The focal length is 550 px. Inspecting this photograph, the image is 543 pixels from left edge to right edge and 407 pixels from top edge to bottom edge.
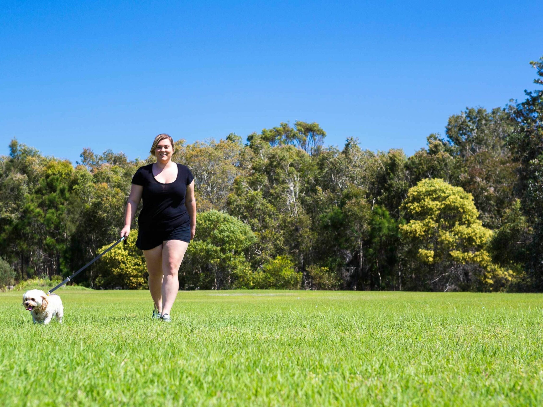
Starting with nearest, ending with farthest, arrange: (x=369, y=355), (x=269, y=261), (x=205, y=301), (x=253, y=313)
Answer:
(x=369, y=355) < (x=253, y=313) < (x=205, y=301) < (x=269, y=261)

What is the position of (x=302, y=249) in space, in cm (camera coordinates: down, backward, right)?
(339, -4030, 227)

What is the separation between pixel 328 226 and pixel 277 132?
2076cm

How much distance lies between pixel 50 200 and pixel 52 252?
196 inches

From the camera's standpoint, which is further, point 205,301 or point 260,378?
point 205,301

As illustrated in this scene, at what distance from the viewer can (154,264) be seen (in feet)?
22.3

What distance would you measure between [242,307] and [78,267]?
126ft

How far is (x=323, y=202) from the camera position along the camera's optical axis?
1647 inches

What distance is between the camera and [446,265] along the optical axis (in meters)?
35.7

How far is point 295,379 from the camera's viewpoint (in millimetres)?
2843

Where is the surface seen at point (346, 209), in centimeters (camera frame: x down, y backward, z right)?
(41, -3952, 532)

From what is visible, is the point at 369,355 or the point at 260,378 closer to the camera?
the point at 260,378

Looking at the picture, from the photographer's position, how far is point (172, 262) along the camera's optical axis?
6521mm

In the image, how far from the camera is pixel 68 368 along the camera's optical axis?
3043mm

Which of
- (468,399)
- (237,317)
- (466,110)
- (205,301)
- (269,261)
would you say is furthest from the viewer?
(466,110)

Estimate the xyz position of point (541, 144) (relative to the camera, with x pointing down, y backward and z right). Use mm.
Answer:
(-2851, -26979, 13081)

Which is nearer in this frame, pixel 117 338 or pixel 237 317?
pixel 117 338

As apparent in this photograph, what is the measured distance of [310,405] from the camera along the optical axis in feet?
7.85

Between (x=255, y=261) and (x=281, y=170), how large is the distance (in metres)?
8.74

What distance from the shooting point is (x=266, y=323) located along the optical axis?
20.3ft

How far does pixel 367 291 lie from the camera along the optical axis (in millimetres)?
29339

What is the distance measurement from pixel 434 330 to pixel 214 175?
3885 cm

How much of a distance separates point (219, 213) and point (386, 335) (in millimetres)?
33141
